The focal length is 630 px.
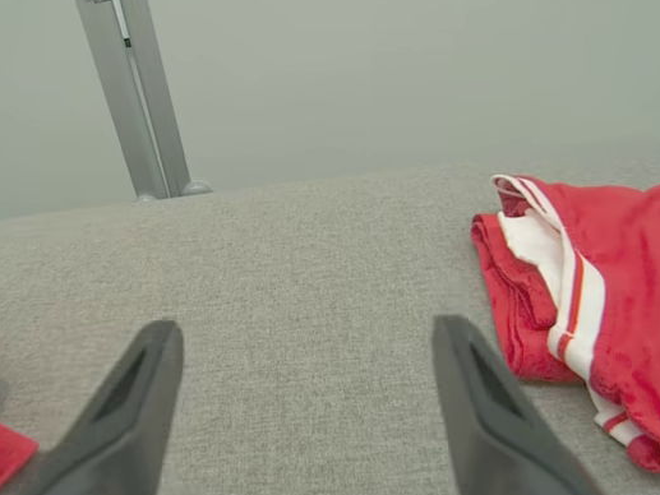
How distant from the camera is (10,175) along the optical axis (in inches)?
30.21

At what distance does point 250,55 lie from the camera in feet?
2.405

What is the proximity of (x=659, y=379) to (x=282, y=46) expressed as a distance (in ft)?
1.968

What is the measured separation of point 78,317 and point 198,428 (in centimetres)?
11.3

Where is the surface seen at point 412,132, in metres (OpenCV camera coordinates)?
(0.100, -0.140, 0.785)

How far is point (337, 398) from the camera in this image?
25.3cm

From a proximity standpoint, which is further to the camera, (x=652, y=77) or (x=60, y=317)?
(x=652, y=77)

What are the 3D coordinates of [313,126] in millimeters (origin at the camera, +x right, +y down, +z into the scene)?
(-21, -146, 778)

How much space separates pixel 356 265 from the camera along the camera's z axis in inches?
13.39

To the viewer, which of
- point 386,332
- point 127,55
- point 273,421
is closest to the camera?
point 273,421

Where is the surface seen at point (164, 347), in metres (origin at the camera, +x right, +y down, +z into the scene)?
(-0.026, 0.016, 0.097)

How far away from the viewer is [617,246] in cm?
30.1

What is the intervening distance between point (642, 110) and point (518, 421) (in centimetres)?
80.3

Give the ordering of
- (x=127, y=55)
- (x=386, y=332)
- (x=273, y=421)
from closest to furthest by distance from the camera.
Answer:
(x=273, y=421)
(x=386, y=332)
(x=127, y=55)

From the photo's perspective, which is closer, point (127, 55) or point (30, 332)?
point (30, 332)

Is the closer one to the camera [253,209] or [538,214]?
[538,214]

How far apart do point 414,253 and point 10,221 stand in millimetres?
316

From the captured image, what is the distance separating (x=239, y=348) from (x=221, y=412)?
40mm

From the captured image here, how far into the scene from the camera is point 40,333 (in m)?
0.307

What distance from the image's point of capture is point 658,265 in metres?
0.281

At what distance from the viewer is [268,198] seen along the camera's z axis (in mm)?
443

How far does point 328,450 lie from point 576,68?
2.166 feet

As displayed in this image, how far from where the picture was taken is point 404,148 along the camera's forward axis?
0.796 m
